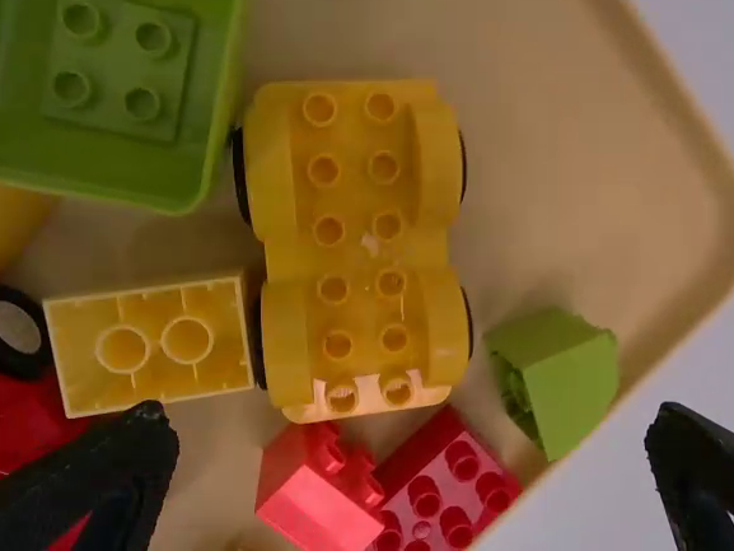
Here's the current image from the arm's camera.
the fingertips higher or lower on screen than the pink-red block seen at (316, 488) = higher
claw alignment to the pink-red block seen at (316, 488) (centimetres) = left by 2.5; down by 4.6
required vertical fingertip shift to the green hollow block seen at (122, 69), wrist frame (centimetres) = up by 5.9
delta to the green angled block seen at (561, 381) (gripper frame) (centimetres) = right by 4.6; down by 2.7; forward by 4.6
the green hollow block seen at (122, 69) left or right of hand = left
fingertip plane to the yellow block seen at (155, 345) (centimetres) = 3.9
